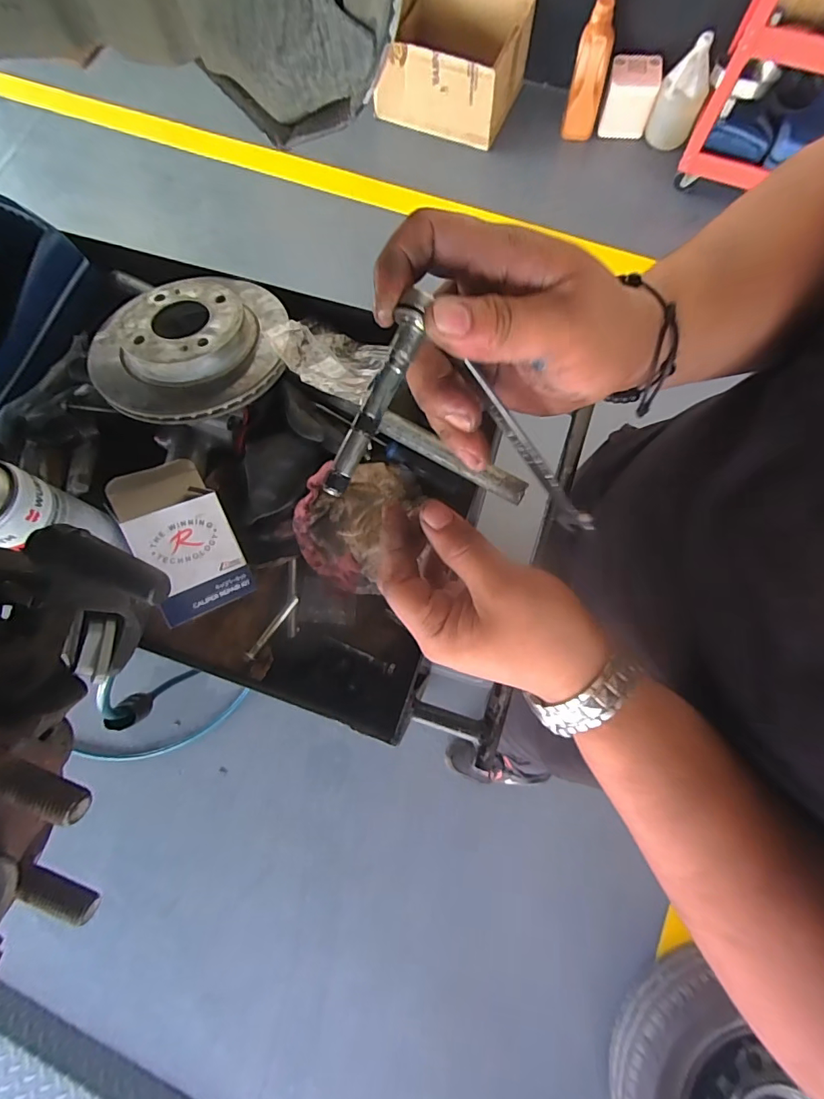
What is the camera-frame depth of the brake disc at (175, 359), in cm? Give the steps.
Opposite edges: (87, 365), (285, 365)
Real span across the line of sight ~ 22.4 cm
Apparent span = 285 - 87 = 198 px
Focal length ~ 470 px
Distance from the camera = focal length * real span / apparent span = 470 * 22.4 / 198 = 53.2 cm
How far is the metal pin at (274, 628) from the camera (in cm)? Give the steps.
Opposite edges: (297, 597), (247, 661)
Real span across the line of sight ~ 8.8 cm
Apparent span = sqrt((297 - 247)**2 + (661 - 597)**2) = 81 px
Distance from the camera = focal length * real span / apparent span = 470 * 8.8 / 81 = 51.1 cm
